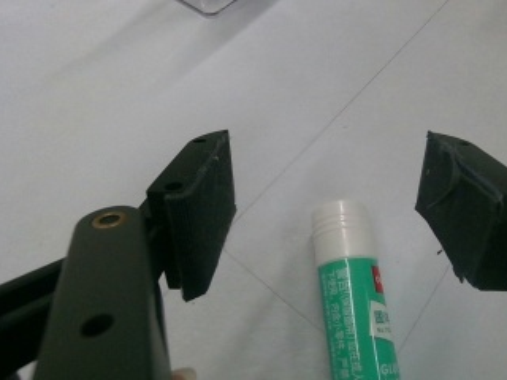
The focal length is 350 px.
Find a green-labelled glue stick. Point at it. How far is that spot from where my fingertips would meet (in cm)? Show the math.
Where the fingertips would meet: pixel (319, 175), depth ≈ 10.8 cm
Green-labelled glue stick: pixel (362, 347), depth ≈ 11.9 cm
Forward = object depth − fingertip depth = 11.9 − 10.8 = 1.1 cm
Right of the fingertips ≈ 1.5 cm
Down from the fingertips ≈ 5.9 cm
Total distance = √(forward² + right² + down²) = √(1.1² + 1.5² + 5.9²) = 6.2 cm
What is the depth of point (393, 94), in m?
0.208
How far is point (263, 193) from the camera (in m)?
0.175
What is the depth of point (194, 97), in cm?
20.6
